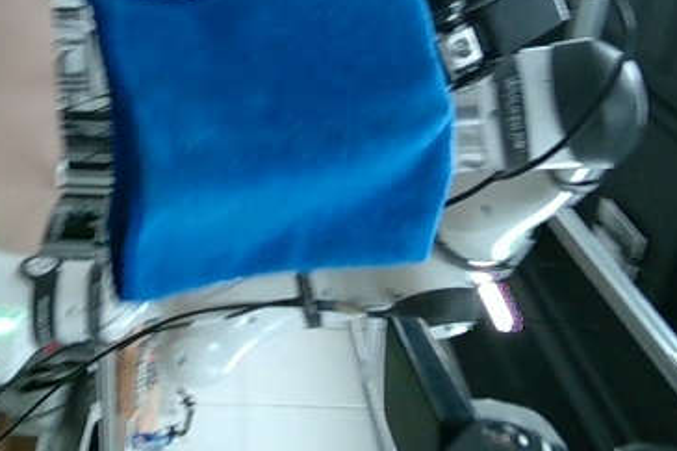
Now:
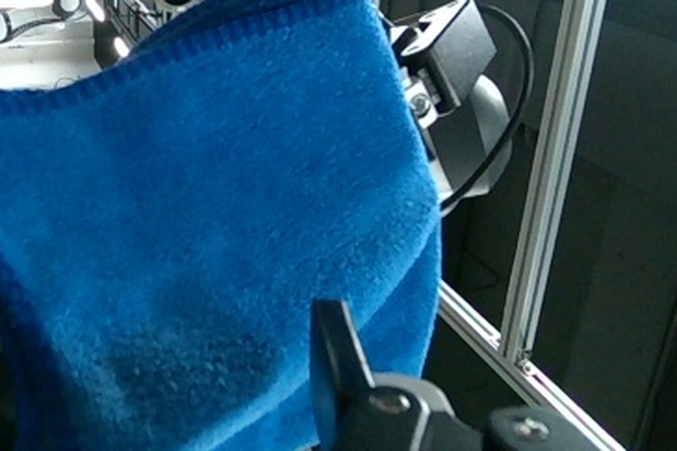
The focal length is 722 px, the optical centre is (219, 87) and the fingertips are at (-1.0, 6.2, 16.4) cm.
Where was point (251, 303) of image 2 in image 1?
[270, 134]
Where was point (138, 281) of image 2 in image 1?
[199, 104]
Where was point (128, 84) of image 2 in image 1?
out of view
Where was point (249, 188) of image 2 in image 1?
[293, 73]
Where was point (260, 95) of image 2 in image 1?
[314, 16]
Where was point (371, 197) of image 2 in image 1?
[386, 96]
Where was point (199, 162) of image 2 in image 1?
[262, 51]
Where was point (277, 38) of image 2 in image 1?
out of view
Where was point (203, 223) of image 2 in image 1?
[254, 86]
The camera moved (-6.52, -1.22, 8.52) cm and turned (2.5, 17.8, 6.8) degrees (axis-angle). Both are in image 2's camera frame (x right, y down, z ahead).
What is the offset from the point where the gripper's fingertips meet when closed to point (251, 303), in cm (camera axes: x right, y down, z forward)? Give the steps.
Same point in image 1: (270, 134)
Lens distortion: small
Without the rotation = (270, 134) rotated by (-2.5, -17.8, -6.8) degrees = (50, 175)
Disparity in x = 50 - 251 = -201 px
Pixels from centre = 50 - 219 = -169 px
Depth = (focal length × move right - pixels from centre × move ahead) / disparity = (722 × (-6.52) - (-169) × 8.52) / (-201) = (-4707.44 - (-1439.88)) / (-201) = -3267.56 / (-201) = 16.3 cm
Right of the camera = (x - centre x) × depth / focal length = (251 - 219) × 16.3 / 722 = 0.7 cm
Down from the camera = (y - centre y) × depth / focal length = (303 - 87) × 16.3 / 722 = 4.9 cm
From the fingertips = (right, down, depth) - fingertips = (0.7, 4.9, 16.3) - (-1.0, 6.2, 16.4) = (1.7, -1.3, -0.1) cm
Would the fingertips close on that exact spot? maybe
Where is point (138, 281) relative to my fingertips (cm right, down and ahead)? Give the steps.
Same point in image 1: (199, 104)
Lens distortion: small
Without the rotation = (199, 104) rotated by (-2.5, -17.8, -6.8) degrees = (-31, 154)
Disparity in x = -31 - 138 = -169 px
Pixels from centre = -31 - 219 = -250 px
Depth = (focal length × move right - pixels from centre × move ahead) / disparity = (722 × (-6.52) - (-250) × 8.52) / (-169) = (-4707.44 - (-2130)) / (-169) = -2577.44 / (-169) = 15.3 cm
Right of the camera = (x - centre x) × depth / focal length = (138 - 219) × 15.3 / 722 = -1.7 cm
Down from the camera = (y - centre y) × depth / focal length = (281 - 87) × 15.3 / 722 = 4.1 cm
From the fingertips = (right, down, depth) - fingertips = (-1.7, 4.1, 15.3) - (-1.0, 6.2, 16.4) = (-0.7, -2.1, -1.1) cm
Would the fingertips close on that exact spot? no
